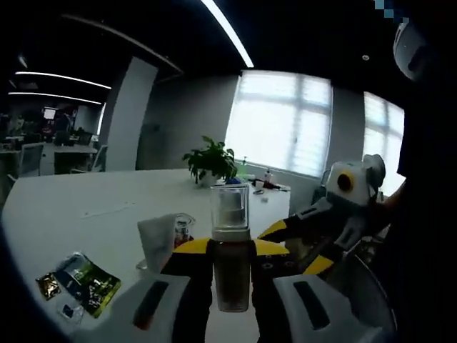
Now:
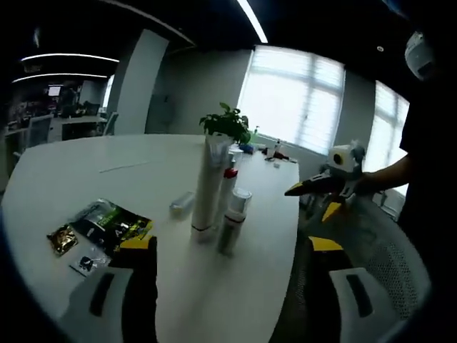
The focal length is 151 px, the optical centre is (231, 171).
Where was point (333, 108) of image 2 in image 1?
[322, 127]
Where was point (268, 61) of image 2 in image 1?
[255, 86]
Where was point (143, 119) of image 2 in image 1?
[134, 150]
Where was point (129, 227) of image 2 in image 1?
[101, 284]
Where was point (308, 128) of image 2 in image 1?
[298, 152]
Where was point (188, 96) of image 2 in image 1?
[178, 126]
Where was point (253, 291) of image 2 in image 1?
out of view
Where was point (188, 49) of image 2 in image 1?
[176, 77]
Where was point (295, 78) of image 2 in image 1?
[283, 102]
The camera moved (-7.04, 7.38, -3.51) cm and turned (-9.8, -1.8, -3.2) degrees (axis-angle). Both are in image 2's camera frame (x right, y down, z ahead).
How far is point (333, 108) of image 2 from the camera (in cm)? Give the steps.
In image 1: (322, 127)
Lens distortion: too large to triangulate
Depth by eye: about 188.3 cm
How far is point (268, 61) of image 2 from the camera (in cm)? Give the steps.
In image 1: (255, 86)
Lens distortion: too large to triangulate
Depth by eye: about 216.2 cm
